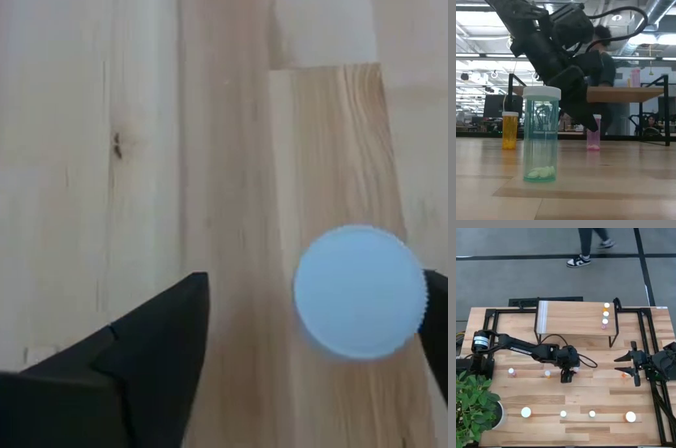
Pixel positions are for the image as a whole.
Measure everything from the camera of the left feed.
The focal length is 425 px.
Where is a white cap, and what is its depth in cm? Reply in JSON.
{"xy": [359, 292], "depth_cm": 8.1}
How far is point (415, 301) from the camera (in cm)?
8.1
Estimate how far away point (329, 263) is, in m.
0.082
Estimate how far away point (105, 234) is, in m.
0.148
